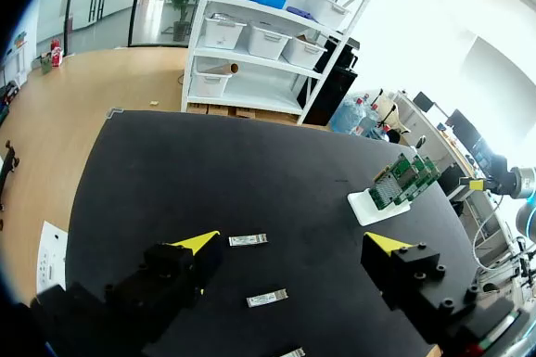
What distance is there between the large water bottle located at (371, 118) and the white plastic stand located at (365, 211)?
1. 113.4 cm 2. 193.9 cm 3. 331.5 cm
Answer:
2
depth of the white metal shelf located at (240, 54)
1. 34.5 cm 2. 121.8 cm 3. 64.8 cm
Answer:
2
